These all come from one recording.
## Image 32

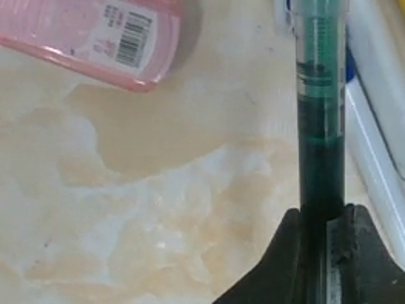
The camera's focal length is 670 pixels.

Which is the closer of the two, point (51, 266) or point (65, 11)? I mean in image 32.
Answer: Point (65, 11) is closer to the camera.
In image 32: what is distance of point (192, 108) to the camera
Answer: The camera is 0.189 m from point (192, 108).
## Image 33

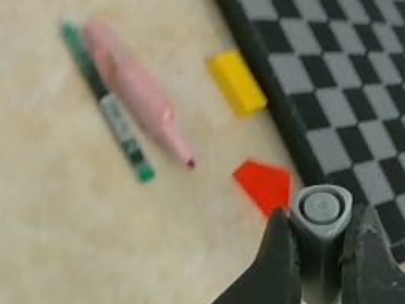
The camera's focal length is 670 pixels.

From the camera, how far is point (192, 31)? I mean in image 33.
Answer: The depth is 0.529 m.
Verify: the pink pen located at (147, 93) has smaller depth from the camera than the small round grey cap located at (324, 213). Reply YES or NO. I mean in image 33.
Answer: NO
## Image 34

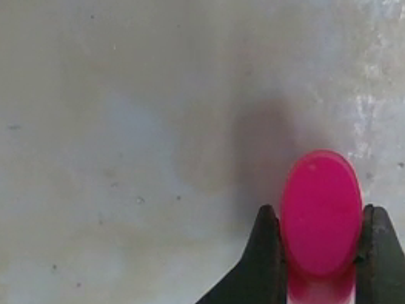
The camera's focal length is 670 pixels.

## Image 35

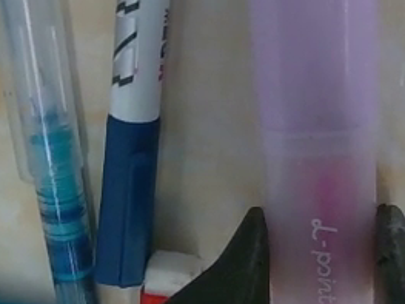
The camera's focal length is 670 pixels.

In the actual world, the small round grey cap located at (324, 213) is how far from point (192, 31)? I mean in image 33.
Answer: Just about 0.415 m.
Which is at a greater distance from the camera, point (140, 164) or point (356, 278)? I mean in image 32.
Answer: Farther: point (140, 164)
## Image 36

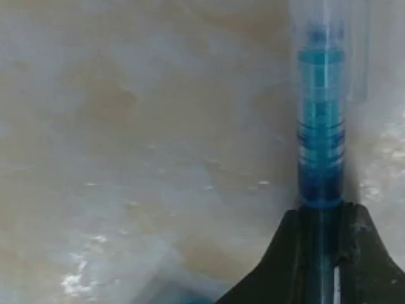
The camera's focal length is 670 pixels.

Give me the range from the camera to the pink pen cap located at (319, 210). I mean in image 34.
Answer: Approximately 0.123 m.
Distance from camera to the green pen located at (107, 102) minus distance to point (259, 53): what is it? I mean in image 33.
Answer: -0.096 m.
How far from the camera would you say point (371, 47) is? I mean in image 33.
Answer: Roughly 0.641 m.
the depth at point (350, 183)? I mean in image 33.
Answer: Approximately 0.518 m.
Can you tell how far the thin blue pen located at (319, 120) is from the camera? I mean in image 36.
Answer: Looks like 0.131 m.
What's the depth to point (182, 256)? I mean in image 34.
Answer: Maybe 0.154 m.
